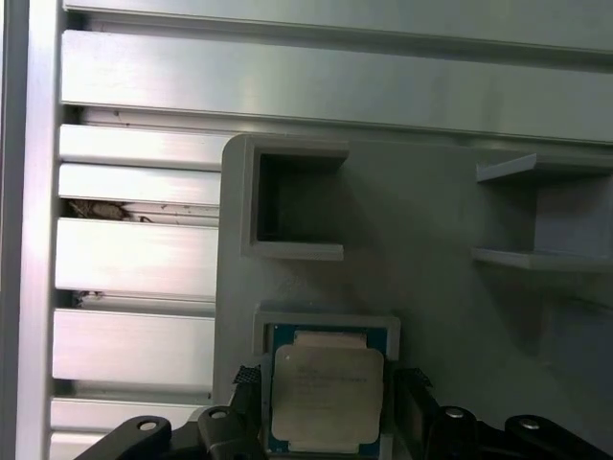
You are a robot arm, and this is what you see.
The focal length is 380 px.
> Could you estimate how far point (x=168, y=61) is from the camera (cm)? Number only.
16.0
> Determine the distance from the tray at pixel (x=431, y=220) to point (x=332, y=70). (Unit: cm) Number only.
7.7
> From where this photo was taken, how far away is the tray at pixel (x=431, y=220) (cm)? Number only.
16.0
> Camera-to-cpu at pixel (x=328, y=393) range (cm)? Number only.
14.7
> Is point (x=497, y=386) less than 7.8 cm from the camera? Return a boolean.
false
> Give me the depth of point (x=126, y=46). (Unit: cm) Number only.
15.9
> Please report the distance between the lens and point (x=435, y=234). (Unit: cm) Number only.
16.1
